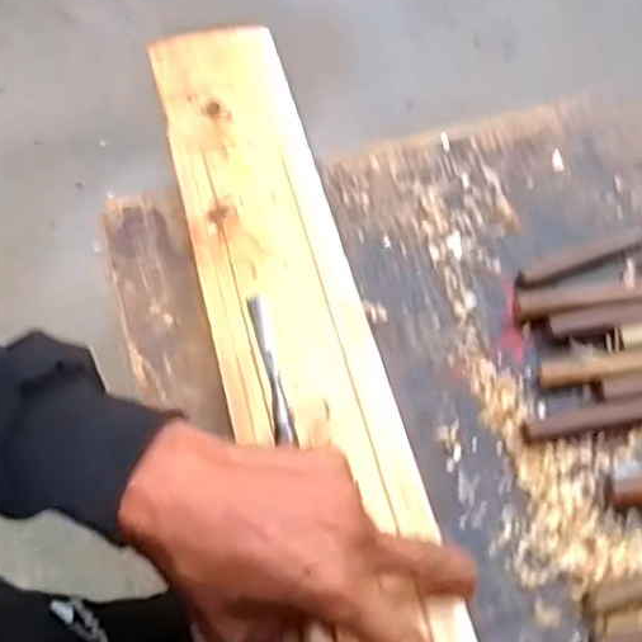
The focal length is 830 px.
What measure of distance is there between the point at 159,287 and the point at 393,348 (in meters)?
0.170

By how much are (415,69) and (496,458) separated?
47.29 inches

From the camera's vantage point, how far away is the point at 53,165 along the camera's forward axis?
128.8 cm

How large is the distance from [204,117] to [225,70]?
5.5 centimetres

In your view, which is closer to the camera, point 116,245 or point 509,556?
point 509,556

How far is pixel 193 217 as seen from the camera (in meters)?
0.587

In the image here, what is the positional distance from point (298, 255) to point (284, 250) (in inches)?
0.40

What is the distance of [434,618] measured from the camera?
1.426 ft

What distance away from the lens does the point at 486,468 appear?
515mm

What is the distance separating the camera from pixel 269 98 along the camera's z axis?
2.155ft

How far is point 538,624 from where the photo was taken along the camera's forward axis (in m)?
0.464

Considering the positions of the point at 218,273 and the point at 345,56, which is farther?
the point at 345,56

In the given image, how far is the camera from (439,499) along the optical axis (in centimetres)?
50.4

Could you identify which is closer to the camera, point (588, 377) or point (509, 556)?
point (509, 556)

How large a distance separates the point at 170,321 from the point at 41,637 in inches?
8.65

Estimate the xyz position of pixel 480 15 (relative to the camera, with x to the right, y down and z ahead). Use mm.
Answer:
(308, -585, 1577)

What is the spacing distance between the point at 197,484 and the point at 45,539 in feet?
2.075

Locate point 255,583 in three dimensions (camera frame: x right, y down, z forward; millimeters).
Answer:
(-28, 118, 380)

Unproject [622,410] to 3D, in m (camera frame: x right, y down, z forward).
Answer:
(0.196, 0.058, 0.522)

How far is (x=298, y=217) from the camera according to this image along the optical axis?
59.0 centimetres

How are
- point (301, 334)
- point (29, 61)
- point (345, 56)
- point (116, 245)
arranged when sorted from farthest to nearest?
point (345, 56) > point (29, 61) > point (116, 245) > point (301, 334)

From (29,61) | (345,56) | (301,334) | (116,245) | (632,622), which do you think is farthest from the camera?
(345,56)

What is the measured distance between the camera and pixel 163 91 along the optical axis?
663mm
